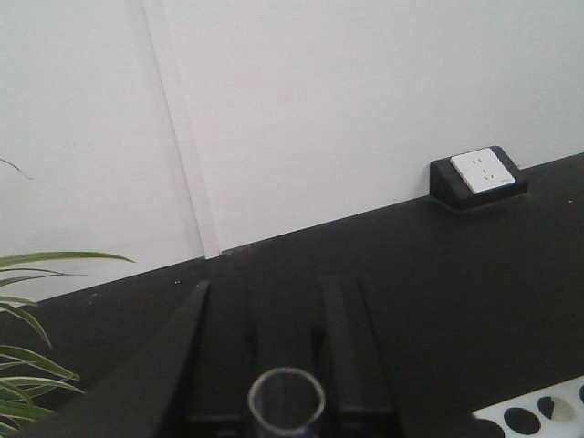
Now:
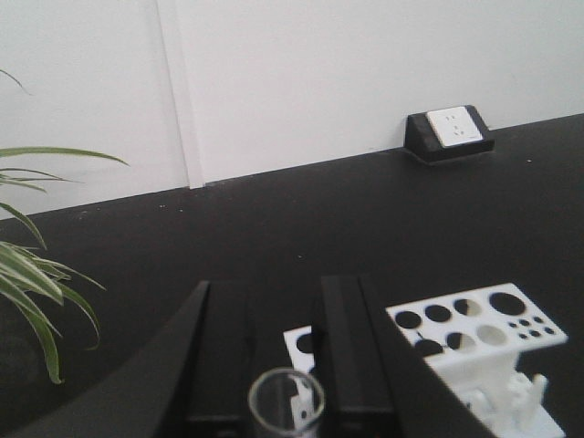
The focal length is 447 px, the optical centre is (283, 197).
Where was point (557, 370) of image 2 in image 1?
out of view
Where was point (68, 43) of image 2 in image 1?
[71, 121]
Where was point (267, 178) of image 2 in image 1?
[287, 241]
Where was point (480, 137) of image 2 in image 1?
[512, 179]
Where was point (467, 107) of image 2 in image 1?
[493, 148]
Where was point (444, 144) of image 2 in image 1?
[475, 190]
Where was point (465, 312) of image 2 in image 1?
[550, 409]
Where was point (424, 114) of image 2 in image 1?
[448, 159]
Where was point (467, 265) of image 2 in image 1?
[527, 332]
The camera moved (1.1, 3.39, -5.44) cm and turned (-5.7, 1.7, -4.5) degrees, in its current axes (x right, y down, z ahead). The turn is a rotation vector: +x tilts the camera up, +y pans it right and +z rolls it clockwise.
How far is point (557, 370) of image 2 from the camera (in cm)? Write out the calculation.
Match in image 1: out of view, so can't triangulate
Estimated depth ≈ 44.2 cm
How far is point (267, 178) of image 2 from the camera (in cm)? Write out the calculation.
Match in image 1: (287, 241)
Lens distortion: small
Corrected for the turn = (287, 241) rotated by (5.7, -1.7, 4.5) degrees = (272, 196)
Disparity in y = 196 - 178 = 18 px
Pixels from centre = 196 - 197 = -1 px
Depth = (focal length × move down - pixels from centre × move ahead) / disparity = (447 × 3.39 - (-1) × (-5.44)) / 18 = (1515.33 - 5.44) / 18 = 1509.89 / 18 = 83.9 cm
